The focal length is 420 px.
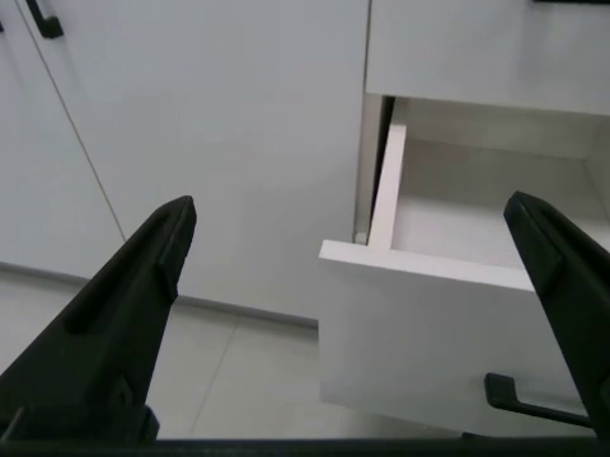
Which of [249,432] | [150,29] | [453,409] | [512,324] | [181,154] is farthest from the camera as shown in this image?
[249,432]

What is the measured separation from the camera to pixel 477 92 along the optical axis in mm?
414

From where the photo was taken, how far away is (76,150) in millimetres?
590

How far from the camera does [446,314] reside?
0.287 meters

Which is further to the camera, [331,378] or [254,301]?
[254,301]

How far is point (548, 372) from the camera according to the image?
0.985 feet

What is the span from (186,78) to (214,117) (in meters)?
0.052

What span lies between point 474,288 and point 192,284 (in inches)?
21.99

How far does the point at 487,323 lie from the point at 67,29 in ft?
1.695

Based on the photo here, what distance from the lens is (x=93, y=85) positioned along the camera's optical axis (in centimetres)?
51.5

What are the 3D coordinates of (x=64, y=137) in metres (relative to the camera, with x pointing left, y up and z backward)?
(0.325, 0.122, -0.580)

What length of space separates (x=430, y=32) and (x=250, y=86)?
7.67 inches

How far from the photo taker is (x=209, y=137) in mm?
525

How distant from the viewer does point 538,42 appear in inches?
14.69

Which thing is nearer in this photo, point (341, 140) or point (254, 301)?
point (341, 140)

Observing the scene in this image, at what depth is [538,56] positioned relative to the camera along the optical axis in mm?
381

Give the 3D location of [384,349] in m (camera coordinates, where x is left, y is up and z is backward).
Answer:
(-0.062, -0.096, -0.328)

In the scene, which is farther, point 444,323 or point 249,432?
point 249,432

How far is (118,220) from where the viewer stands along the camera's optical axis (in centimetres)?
66.6

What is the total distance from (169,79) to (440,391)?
431 mm

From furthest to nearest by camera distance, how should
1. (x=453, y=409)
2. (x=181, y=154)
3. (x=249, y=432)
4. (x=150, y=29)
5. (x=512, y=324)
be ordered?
1. (x=249, y=432)
2. (x=181, y=154)
3. (x=150, y=29)
4. (x=453, y=409)
5. (x=512, y=324)

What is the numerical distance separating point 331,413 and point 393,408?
37.1 cm

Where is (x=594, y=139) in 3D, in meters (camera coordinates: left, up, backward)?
(-0.415, 0.129, -0.586)
